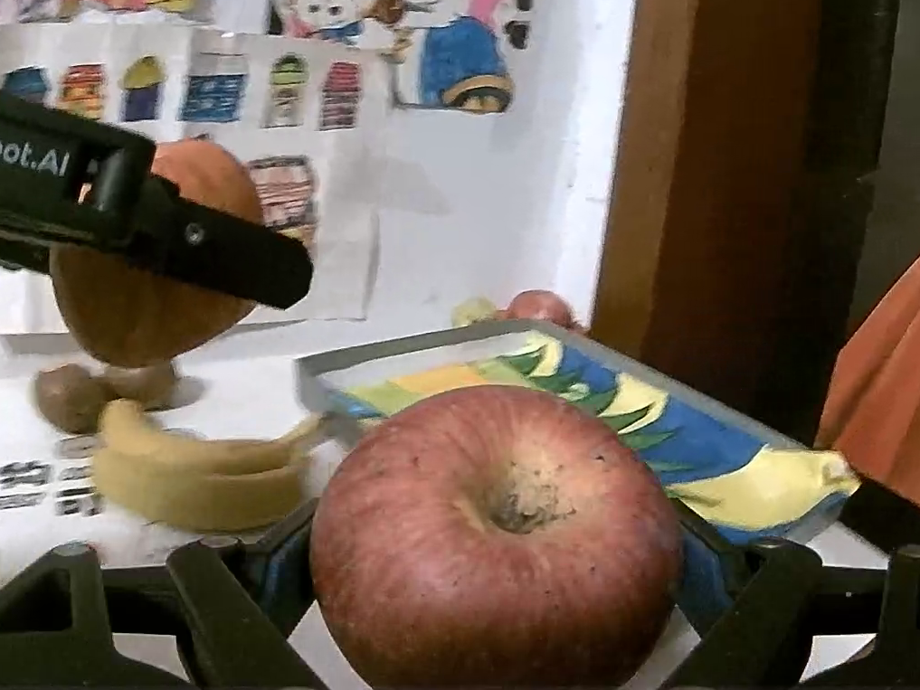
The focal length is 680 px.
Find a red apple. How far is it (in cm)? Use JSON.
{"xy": [489, 543], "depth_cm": 9.6}
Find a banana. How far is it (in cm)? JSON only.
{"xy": [128, 432], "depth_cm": 39.8}
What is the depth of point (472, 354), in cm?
63.1
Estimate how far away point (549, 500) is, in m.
0.11
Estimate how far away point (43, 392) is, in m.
0.41
